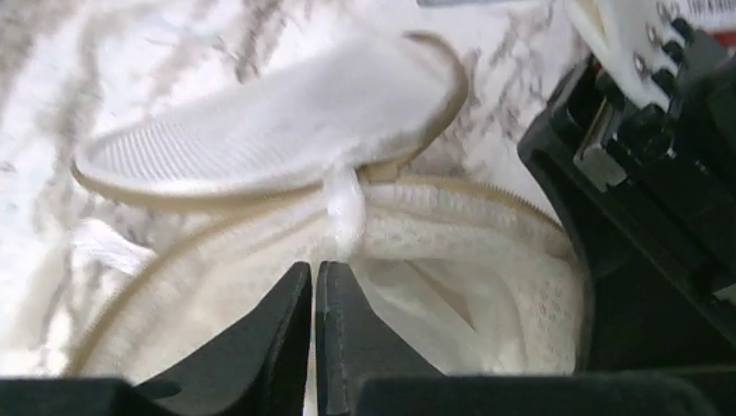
1. is point (337, 323) further away than 7 inches from cam
no
2. Ranking point (647, 205) and point (53, 285) by distance from the camera, which comes out farther?
point (53, 285)
3. How far does point (359, 36) lie from the point of view of this shot? Roughly is fine.
13 inches
4. Compare the depth of point (183, 97) and point (259, 182); which is closer to the camera?
point (259, 182)
5. depth from camera for point (25, 140)
Roughly is fine.
13 inches
6. Can you estimate how far point (259, 182) is from point (25, 140)? Roughly is fine.
9 inches
